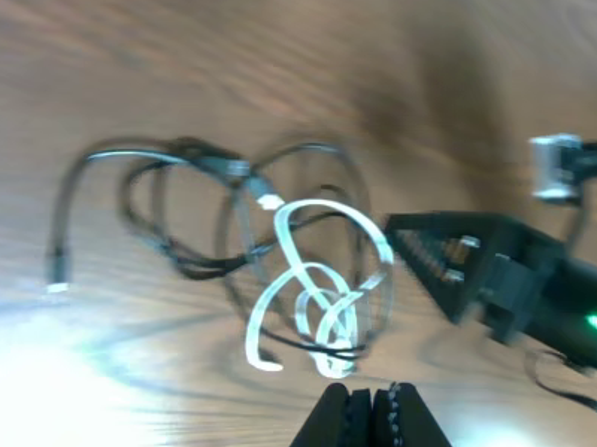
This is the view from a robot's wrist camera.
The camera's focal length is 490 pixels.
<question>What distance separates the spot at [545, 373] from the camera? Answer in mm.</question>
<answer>Somewhere near 636 millimeters.</answer>
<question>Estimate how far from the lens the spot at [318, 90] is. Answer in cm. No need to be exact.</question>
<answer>46 centimeters or so.</answer>
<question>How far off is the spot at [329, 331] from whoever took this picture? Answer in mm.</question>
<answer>Maybe 478 millimeters.</answer>
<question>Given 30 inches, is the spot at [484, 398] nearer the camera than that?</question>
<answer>yes</answer>
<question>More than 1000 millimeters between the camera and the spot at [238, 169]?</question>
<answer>no</answer>
